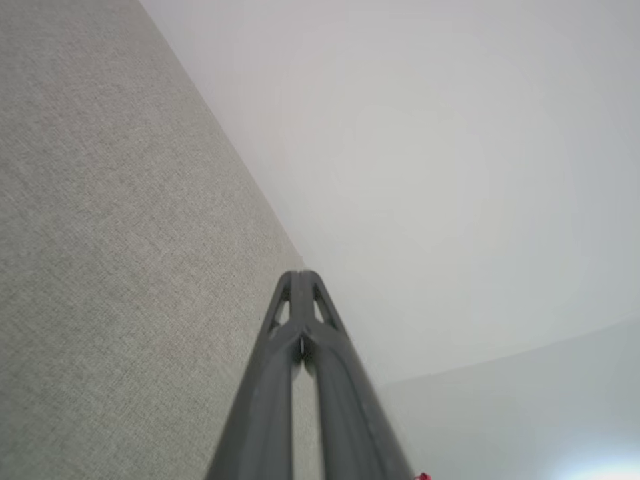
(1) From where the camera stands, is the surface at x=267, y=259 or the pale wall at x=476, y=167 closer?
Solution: the surface at x=267, y=259
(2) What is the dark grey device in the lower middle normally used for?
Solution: Gripping and picking up objects
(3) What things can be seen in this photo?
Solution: A dark grey gripper, a grey-beige textured surface, plain pale surfaces, a bright glow and a tiny bit of something red at the bottom edge.
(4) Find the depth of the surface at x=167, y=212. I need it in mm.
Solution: around 232 mm
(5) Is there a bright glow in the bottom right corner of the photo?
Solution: Yes, there is.
